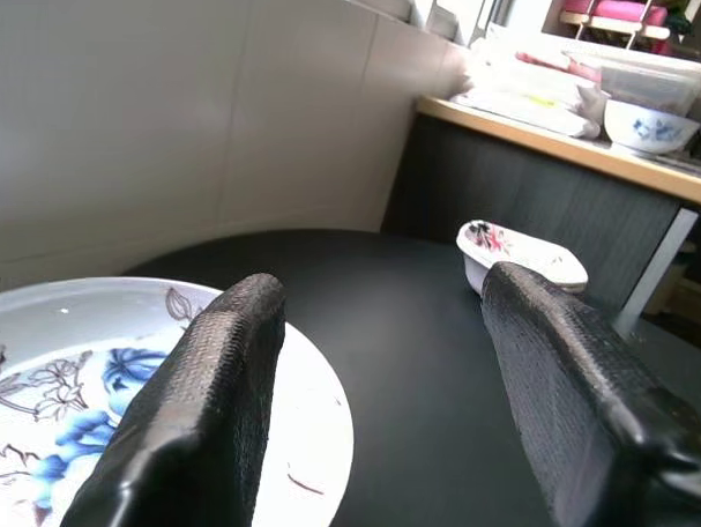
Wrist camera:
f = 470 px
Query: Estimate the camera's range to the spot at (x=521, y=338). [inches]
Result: Approximately 3.3 in.
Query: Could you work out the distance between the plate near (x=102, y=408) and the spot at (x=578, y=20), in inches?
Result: Around 52.4 in, point to point.
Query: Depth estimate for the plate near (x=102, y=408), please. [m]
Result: I'd say 0.231 m.
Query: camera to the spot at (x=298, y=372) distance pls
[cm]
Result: 26.3 cm, roughly.
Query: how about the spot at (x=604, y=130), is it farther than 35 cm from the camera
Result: yep
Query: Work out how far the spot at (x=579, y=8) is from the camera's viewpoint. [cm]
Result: Depth: 115.1 cm.
